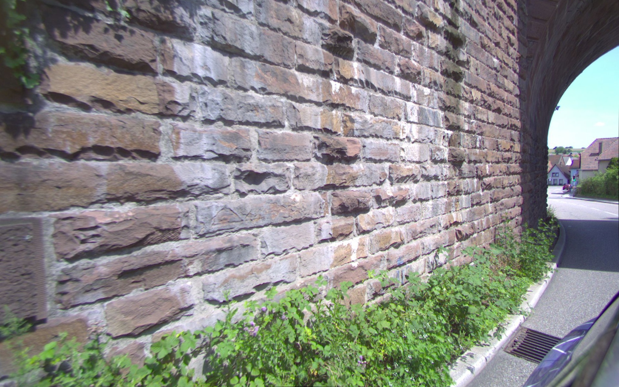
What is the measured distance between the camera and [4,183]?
3.93 feet

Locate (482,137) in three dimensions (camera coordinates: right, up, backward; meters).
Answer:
(2.62, 0.75, -4.74)

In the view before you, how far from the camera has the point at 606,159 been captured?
50.5 meters

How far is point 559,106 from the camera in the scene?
47.2 feet

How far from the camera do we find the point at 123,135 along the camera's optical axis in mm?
1434

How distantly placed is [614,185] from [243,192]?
4736 centimetres

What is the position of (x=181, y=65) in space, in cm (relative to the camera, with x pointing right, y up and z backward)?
(-64, 62, -166)

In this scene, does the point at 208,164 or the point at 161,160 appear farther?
the point at 208,164

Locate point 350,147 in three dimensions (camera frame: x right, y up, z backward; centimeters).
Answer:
(37, 33, -261)

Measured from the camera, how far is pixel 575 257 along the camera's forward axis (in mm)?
7016

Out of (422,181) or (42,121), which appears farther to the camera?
(422,181)

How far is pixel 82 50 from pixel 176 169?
2.00 ft

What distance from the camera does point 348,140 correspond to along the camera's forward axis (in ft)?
8.55

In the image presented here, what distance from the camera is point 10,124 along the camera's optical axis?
1205 mm

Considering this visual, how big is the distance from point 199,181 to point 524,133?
22.9 feet

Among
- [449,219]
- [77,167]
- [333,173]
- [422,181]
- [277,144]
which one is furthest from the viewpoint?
[449,219]

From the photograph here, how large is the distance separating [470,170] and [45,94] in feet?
15.0

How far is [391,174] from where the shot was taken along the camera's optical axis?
3.08 m

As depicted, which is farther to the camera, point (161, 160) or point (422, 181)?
point (422, 181)

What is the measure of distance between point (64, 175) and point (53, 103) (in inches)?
11.2

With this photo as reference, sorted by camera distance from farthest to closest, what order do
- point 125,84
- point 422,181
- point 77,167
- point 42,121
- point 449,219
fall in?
point 449,219 → point 422,181 → point 125,84 → point 77,167 → point 42,121

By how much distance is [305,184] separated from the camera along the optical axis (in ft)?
7.55

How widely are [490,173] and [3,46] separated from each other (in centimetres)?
557
